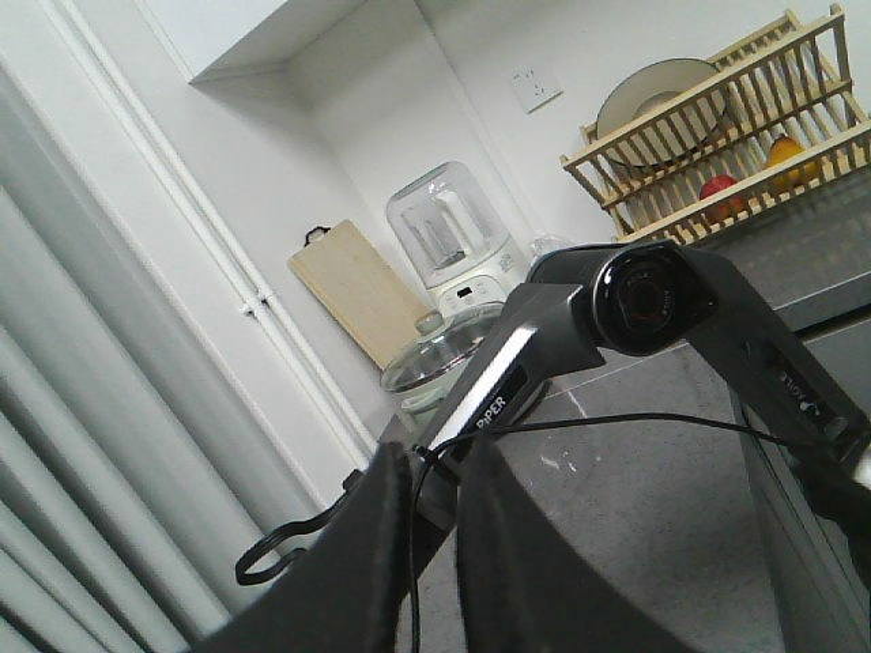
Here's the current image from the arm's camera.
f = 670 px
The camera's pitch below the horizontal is 14 deg.
